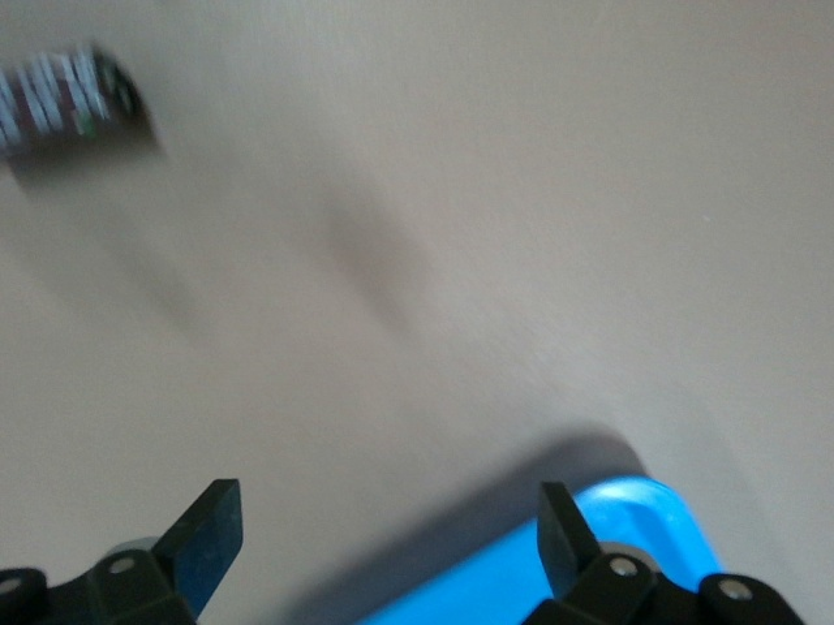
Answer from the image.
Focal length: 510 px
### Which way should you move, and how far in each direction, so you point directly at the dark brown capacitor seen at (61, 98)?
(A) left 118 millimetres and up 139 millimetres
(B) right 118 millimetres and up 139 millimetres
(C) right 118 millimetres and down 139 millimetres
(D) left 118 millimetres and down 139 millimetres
A

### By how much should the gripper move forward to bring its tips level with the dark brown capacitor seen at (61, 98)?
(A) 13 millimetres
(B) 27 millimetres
B

